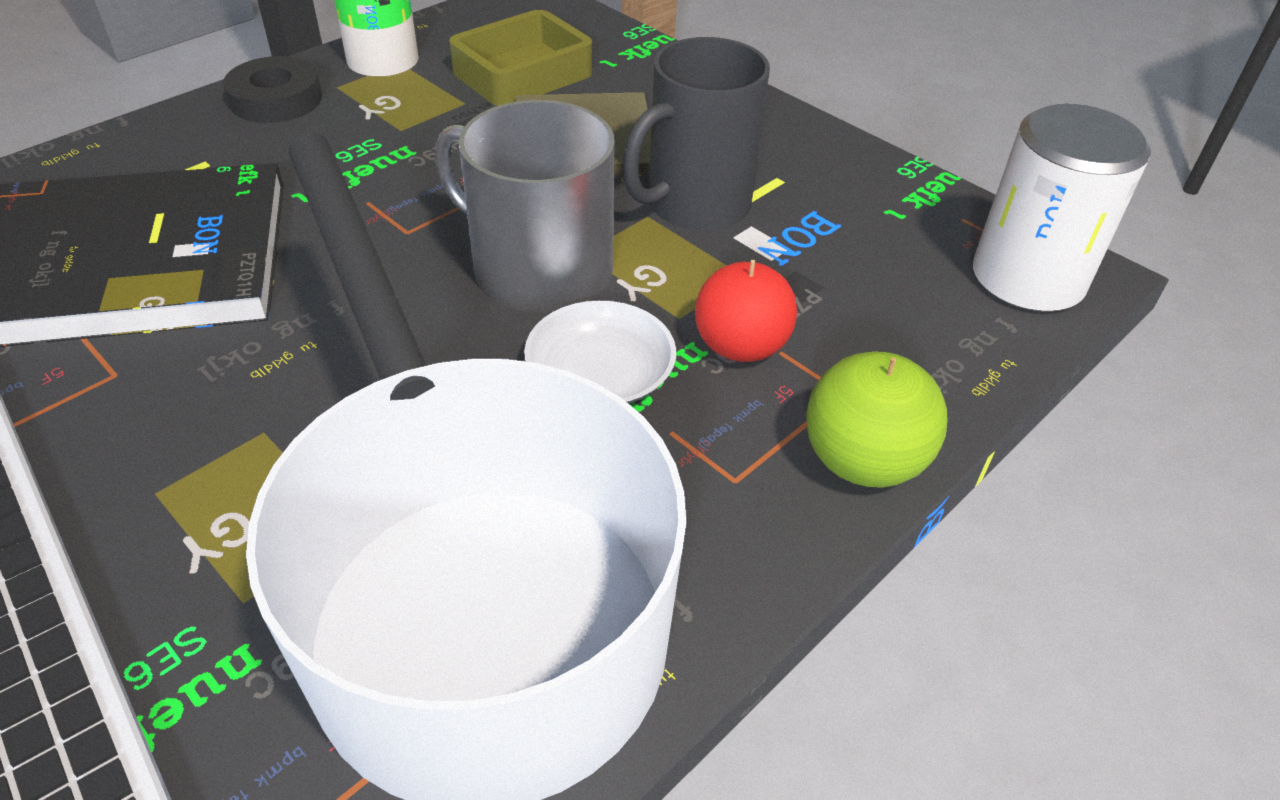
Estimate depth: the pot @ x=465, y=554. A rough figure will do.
Around 19 inches

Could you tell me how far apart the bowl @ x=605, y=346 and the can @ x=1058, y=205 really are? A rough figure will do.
Around 11 inches

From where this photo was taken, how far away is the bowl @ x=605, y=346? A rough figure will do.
Around 23 inches

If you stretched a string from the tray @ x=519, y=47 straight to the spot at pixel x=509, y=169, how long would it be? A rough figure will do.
Around 11 inches

